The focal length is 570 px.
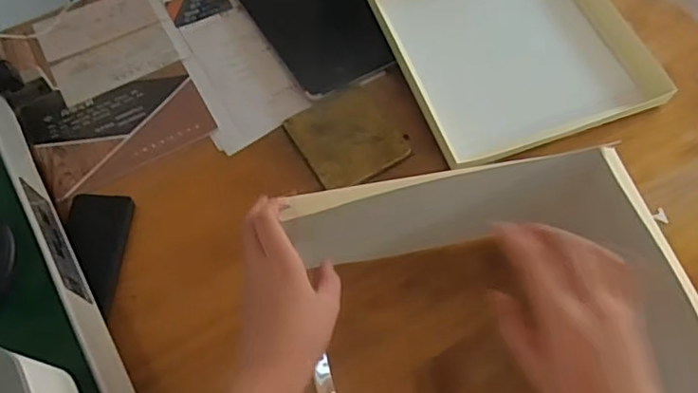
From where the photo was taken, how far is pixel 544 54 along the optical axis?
0.791m

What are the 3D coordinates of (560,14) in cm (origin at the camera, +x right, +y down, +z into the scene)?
(29.6, -25.4, 80.5)

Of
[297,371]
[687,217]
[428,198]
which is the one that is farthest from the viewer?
[687,217]

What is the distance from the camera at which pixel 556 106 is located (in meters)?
0.759

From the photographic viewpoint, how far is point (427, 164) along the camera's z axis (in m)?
0.706

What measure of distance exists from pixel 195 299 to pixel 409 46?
43.4cm

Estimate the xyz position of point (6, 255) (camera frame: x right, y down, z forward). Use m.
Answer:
(-0.292, 0.050, 0.489)

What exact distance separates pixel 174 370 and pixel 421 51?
1.687ft

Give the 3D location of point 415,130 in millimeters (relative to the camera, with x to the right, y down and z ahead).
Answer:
(85, -84, 732)

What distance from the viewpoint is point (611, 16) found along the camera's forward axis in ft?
2.578

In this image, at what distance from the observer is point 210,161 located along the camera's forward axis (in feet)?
2.307

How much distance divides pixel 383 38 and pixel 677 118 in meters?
0.400

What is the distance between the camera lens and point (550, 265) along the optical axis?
0.342m

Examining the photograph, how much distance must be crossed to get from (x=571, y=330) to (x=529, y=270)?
4.1 cm

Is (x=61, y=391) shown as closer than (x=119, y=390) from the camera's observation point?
Yes

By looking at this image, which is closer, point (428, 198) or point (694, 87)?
point (428, 198)

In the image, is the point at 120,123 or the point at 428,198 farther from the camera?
the point at 120,123

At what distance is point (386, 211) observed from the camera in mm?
578

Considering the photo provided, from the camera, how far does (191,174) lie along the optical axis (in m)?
0.695

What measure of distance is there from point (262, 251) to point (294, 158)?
303 mm

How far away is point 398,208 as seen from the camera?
22.69 inches

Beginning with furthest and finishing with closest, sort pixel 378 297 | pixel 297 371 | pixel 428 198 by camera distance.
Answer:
pixel 378 297 → pixel 428 198 → pixel 297 371
